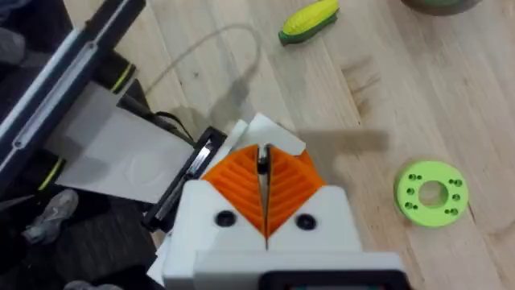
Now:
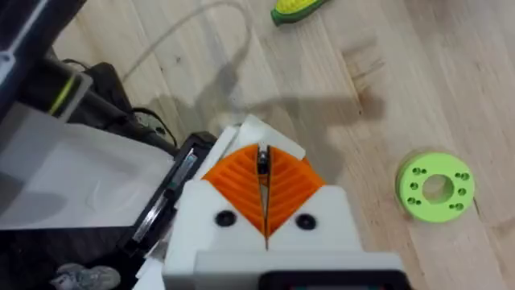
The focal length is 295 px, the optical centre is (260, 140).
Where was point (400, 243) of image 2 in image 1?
[399, 248]
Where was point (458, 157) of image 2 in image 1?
[451, 165]
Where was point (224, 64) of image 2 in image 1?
[236, 79]
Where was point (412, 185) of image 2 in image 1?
[409, 191]
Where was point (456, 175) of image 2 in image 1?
[450, 181]
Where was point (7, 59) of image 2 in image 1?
[91, 47]
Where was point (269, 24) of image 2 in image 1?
[277, 44]
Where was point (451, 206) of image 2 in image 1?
[446, 211]
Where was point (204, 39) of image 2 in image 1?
[219, 57]
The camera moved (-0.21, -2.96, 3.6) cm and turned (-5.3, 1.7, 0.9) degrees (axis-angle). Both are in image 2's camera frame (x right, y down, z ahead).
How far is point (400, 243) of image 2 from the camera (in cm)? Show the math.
In image 1: (399, 248)
Lens distortion: small
With the camera's turn undone = (399, 248) rotated by (5.3, -1.7, -0.9) degrees = (386, 215)
Shift in y = 215 - 243 = -28 px
Pixels from centre = 215 - 140 = 75 px
Depth = (focal length * move down - pixels from centre * move ahead) / shift = (295 * (-2.96) - 75 * 3.6) / (-28) = (-873.2 - 270) / (-28) = -1143.2 / (-28) = 40.8 cm
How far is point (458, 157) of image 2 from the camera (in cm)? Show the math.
In image 1: (451, 165)
Lens distortion: small
With the camera's turn undone = (451, 165) rotated by (5.3, -1.7, -0.9) degrees = (438, 135)
Shift in y = 135 - 157 = -22 px
Pixels from centre = 135 - 140 = -5 px
Depth = (focal length * move down - pixels from centre * move ahead) / shift = (295 * (-2.96) - (-5) * 3.6) / (-22) = (-873.2 - (-18)) / (-22) = -855.2 / (-22) = 38.9 cm
